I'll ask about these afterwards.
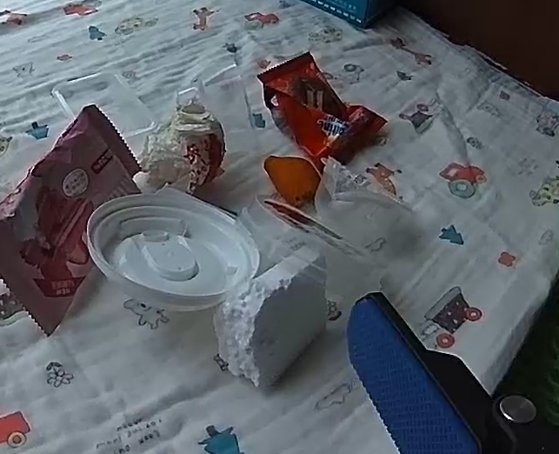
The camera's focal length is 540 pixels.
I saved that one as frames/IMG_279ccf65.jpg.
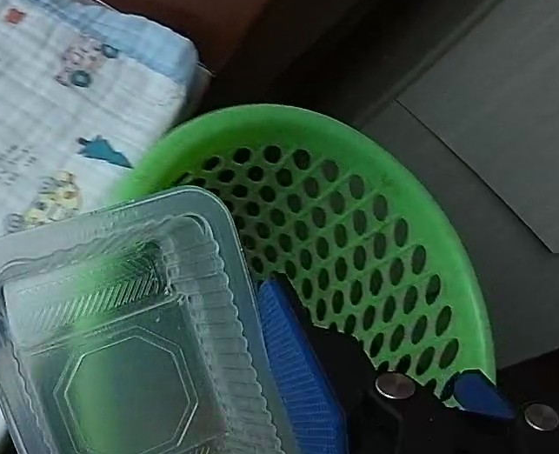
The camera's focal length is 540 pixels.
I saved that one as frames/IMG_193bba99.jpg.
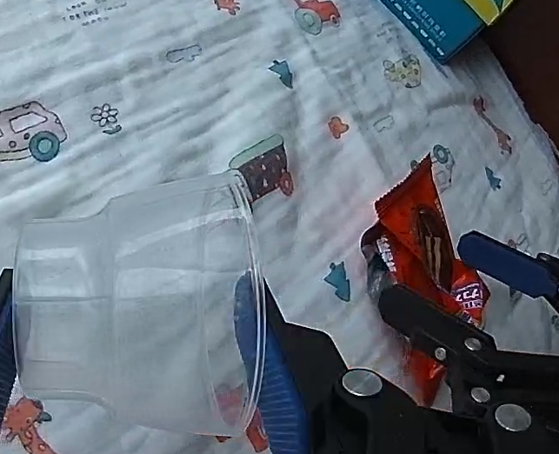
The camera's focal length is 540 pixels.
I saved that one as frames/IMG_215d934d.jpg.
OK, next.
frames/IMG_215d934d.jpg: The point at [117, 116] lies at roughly 22 centimeters from the camera.
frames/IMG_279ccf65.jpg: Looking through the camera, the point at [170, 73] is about 47 centimeters away.
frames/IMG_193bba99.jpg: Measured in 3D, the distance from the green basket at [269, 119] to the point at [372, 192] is 10 centimeters.
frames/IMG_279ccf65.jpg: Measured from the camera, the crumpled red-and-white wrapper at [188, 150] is 34 centimeters away.
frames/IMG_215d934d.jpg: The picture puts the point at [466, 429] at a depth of 8 centimeters.
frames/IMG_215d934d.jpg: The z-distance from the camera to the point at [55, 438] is 16 centimeters.
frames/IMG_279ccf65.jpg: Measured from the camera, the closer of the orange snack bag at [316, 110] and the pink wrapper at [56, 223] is the pink wrapper.
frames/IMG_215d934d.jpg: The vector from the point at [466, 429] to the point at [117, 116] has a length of 19 centimeters.
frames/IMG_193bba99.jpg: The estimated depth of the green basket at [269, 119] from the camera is 30 centimeters.
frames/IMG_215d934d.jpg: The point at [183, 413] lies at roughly 11 centimeters from the camera.
